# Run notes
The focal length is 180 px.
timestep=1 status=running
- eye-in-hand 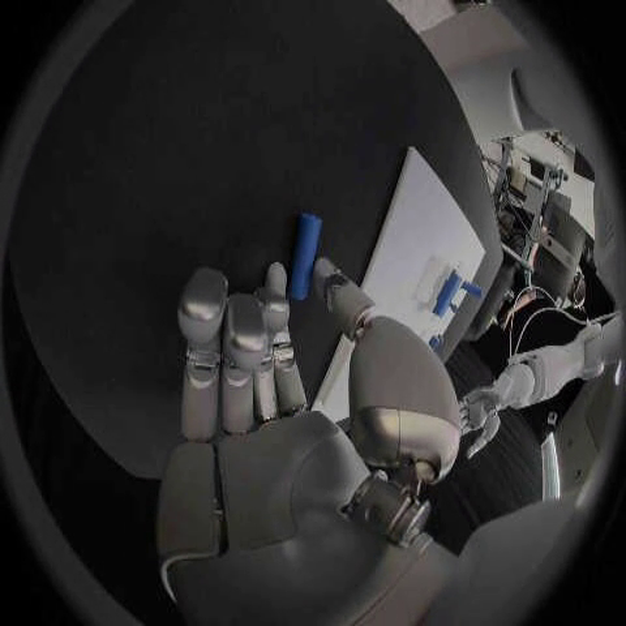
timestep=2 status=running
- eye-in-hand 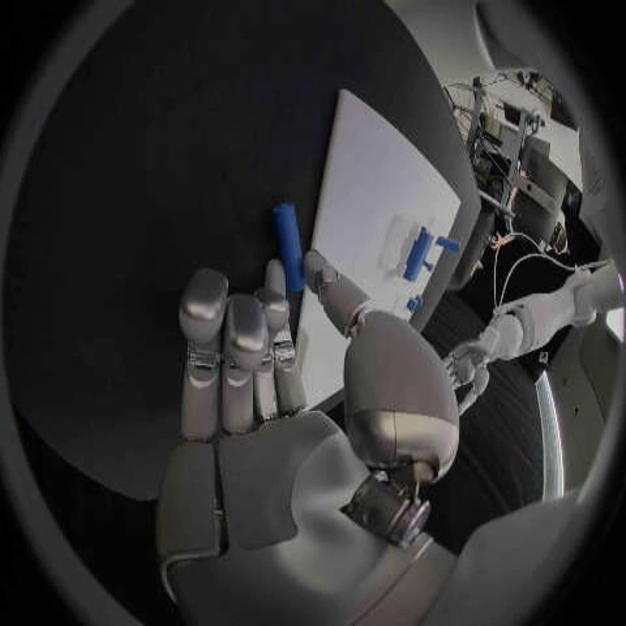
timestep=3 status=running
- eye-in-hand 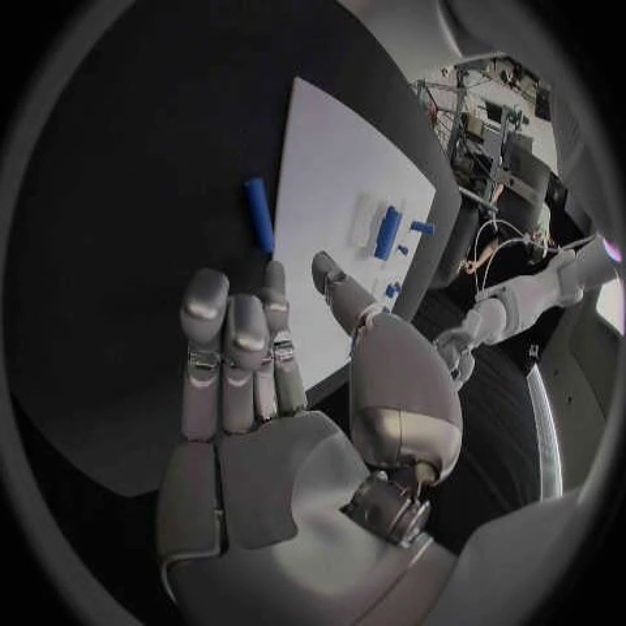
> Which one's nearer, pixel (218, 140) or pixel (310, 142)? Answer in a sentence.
Checking pixel (218, 140) against pixel (310, 142), the one with less depth is pixel (218, 140).
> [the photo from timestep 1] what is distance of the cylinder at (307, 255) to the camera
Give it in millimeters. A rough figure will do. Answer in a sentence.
The distance from the camera to the cylinder at (307, 255) comes out to 118 mm.
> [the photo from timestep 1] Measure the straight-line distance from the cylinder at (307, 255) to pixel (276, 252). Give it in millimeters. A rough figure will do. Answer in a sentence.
A string stretched from the cylinder at (307, 255) to pixel (276, 252) would measure 24 mm.
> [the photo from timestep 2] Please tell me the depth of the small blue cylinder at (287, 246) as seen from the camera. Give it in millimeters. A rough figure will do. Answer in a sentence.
The distance from the camera to the small blue cylinder at (287, 246) comes out to 117 mm.
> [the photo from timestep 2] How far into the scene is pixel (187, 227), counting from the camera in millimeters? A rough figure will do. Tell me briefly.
The image puts pixel (187, 227) at a depth of 84 mm.
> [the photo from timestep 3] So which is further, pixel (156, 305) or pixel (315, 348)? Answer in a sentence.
As for pixel (156, 305) and pixel (315, 348), the farther away is pixel (315, 348).
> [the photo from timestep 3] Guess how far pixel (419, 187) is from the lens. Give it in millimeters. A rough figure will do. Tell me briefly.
Along the camera's viewing axis, pixel (419, 187) is 258 mm out.
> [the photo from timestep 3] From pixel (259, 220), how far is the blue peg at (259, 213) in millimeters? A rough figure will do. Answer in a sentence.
The blue peg at (259, 213) lies at a distance from pixel (259, 220) of about 5 mm.
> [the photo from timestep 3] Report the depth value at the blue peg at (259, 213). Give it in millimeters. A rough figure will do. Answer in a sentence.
Looking through the camera, the blue peg at (259, 213) is about 126 mm away.
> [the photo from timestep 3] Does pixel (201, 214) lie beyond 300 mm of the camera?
No.
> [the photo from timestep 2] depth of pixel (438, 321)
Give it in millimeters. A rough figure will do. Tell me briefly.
The camera is separated from pixel (438, 321) by 1696 mm.
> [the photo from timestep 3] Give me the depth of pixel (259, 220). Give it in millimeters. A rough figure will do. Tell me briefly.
The z-distance from the camera to pixel (259, 220) is 129 mm.
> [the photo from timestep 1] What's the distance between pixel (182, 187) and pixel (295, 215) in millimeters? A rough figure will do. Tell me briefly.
As the crow flies, pixel (182, 187) to pixel (295, 215) is 76 mm.
